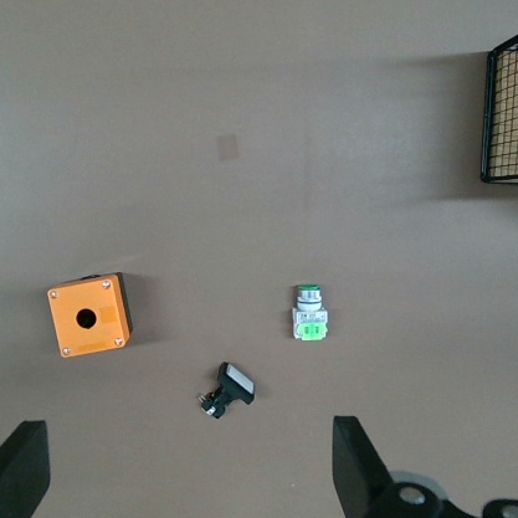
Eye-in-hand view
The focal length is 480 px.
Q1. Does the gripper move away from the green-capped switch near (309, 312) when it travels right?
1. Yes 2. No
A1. 2

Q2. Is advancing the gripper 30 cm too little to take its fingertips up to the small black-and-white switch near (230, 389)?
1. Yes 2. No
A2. 1

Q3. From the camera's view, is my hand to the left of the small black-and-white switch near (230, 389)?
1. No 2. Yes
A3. 2

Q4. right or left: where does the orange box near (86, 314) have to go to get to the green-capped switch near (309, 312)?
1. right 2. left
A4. 1

